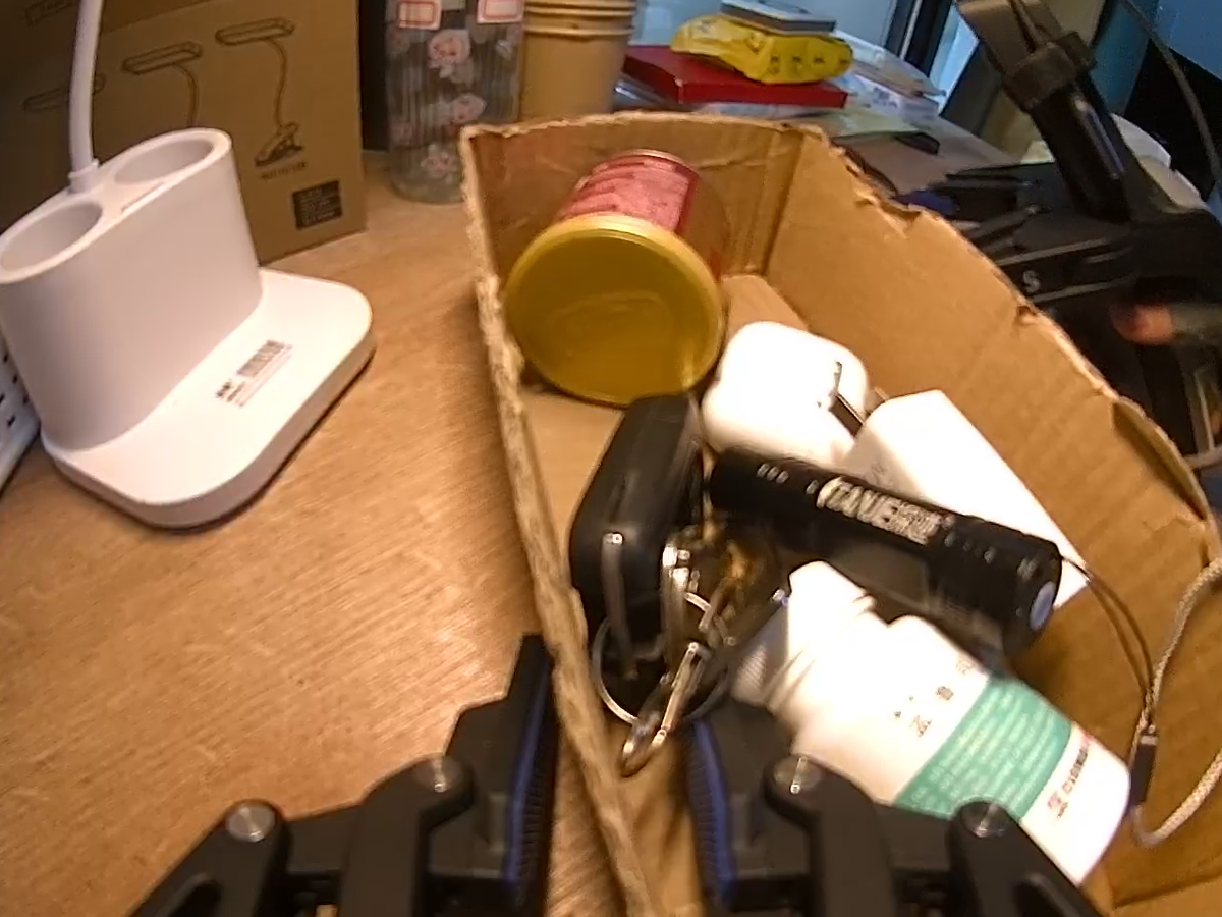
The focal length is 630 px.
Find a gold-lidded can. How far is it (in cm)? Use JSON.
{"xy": [616, 310], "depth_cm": 15.2}
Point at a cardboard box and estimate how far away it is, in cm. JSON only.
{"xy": [888, 282], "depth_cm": 16.9}
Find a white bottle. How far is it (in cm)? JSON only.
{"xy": [894, 705], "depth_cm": 8.8}
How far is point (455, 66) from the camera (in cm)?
21.1
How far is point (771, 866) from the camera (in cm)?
6.5
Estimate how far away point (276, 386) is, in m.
0.158
